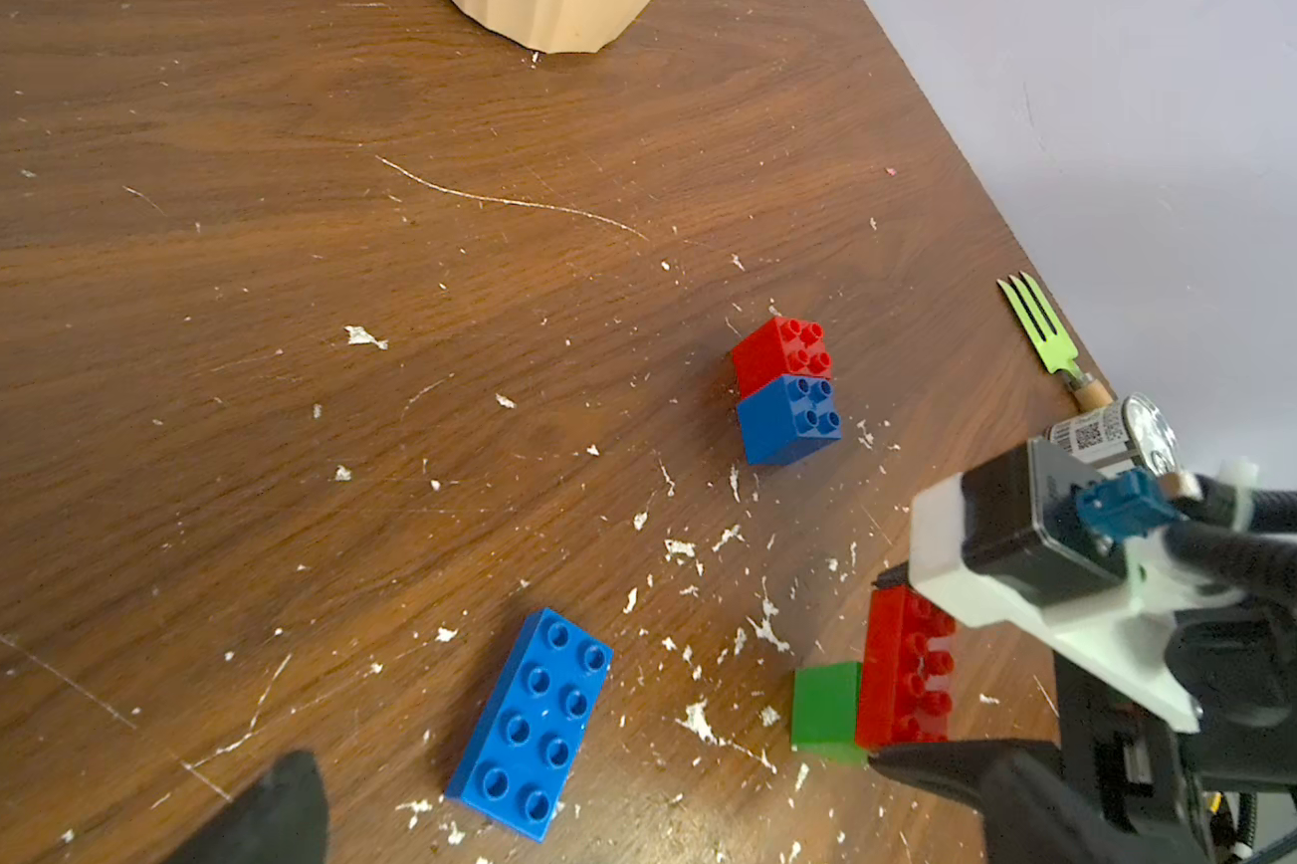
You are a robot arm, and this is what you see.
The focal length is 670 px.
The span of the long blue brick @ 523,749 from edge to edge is 3.6 cm.
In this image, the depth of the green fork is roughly 60.9 cm.
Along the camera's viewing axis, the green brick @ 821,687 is 30.1 cm out.
